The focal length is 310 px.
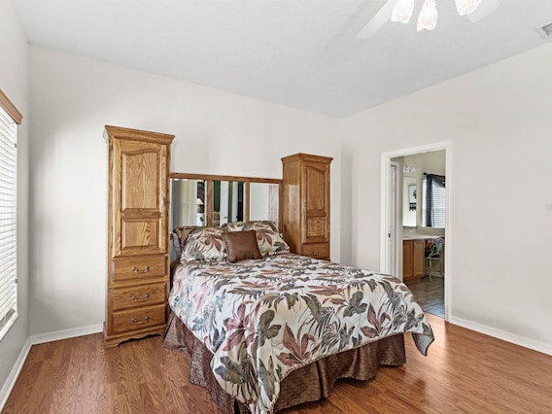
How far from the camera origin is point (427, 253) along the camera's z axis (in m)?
5.71

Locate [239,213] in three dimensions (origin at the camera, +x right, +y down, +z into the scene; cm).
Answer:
(-46, 8, 385)

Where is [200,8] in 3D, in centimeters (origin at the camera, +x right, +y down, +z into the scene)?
(-56, -149, 228)

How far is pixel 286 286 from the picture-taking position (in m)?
2.15

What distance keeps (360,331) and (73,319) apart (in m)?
2.69

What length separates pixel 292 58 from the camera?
3055 mm

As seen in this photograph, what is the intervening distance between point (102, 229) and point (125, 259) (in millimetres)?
585

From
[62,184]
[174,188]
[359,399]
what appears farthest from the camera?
[174,188]

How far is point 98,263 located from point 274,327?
225 centimetres

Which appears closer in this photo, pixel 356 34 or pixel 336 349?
pixel 336 349

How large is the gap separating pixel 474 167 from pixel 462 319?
1643 mm

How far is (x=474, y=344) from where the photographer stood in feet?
9.51

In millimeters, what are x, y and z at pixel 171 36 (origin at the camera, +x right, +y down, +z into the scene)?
(-912, -1487, 2656)

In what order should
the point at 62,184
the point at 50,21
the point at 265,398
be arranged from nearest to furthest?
the point at 265,398, the point at 50,21, the point at 62,184

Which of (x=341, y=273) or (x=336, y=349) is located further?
(x=341, y=273)

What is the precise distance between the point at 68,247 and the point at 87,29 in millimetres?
1972

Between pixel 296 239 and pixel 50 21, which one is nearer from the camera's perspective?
pixel 50 21

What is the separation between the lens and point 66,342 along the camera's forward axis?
2804 millimetres

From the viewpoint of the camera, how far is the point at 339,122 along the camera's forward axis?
4.98 meters

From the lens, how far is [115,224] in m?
2.71

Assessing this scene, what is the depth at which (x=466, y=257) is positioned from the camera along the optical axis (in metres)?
3.37

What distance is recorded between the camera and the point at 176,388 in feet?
6.87

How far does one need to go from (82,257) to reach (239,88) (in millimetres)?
2572
